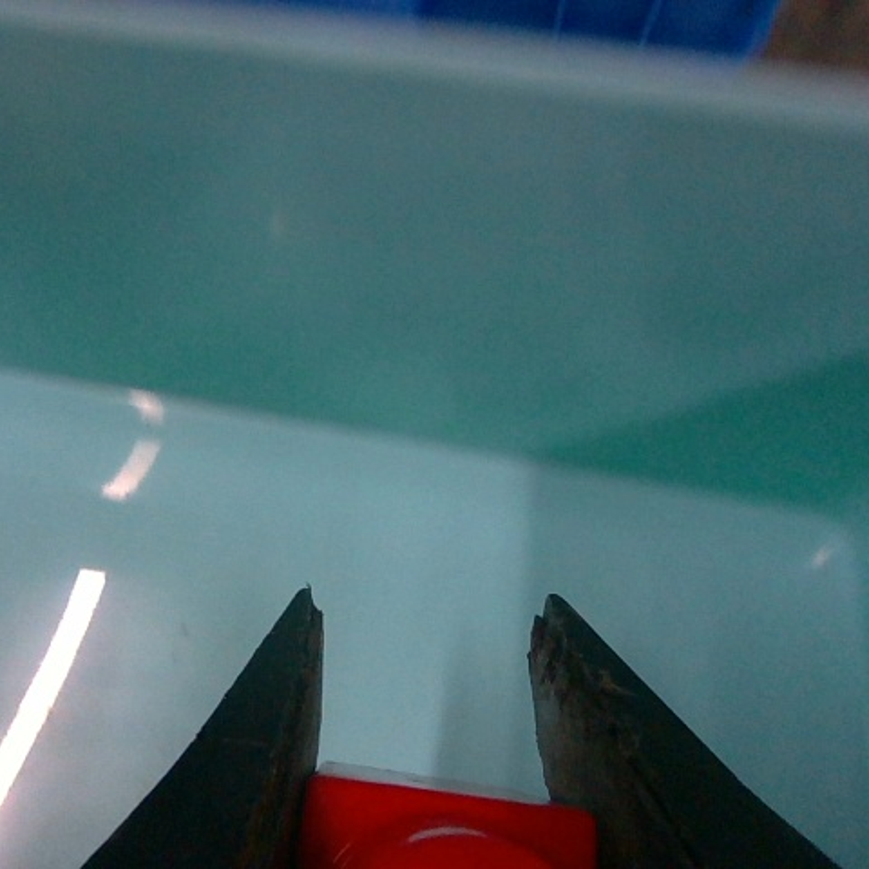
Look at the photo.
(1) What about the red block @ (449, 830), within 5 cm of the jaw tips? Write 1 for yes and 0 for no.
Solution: 1
